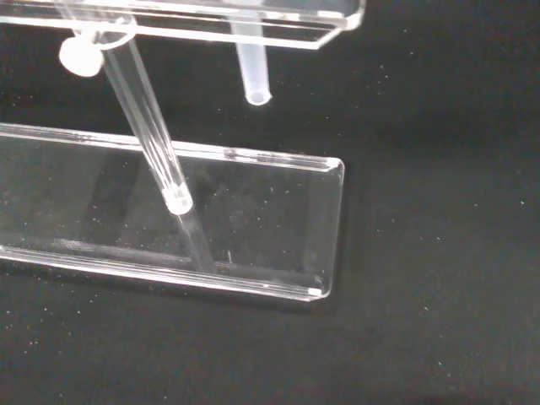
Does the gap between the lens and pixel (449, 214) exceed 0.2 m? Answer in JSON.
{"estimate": true}
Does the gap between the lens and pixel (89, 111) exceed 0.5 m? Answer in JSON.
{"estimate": false}
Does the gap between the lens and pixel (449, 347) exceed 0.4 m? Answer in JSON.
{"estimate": false}
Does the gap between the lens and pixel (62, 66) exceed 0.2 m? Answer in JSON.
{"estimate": true}
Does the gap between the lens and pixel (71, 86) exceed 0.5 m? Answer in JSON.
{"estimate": false}
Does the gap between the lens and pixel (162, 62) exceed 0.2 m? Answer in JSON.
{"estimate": true}
